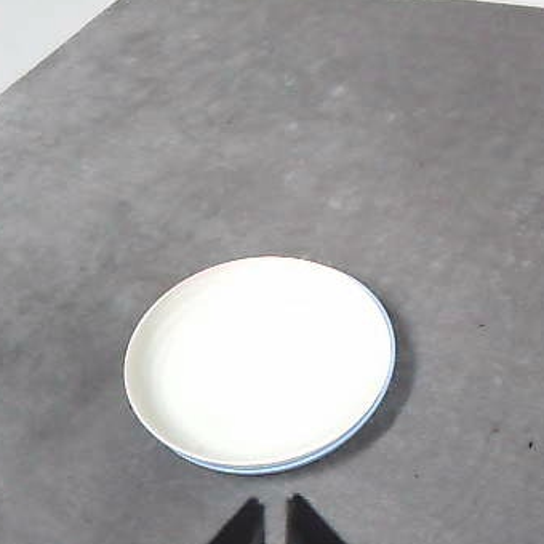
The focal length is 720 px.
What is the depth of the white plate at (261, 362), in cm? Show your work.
Real size: about 20.9 cm
Edges: (125, 364), (392, 364)
Size in the image = 392 - 125 = 267 px
Distance = focal length * real size / size in the image = 720 * 20.9 / 267 = 56.4 cm
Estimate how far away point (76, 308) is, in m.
0.66
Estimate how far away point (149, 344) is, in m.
0.59
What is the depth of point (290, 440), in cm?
51.6
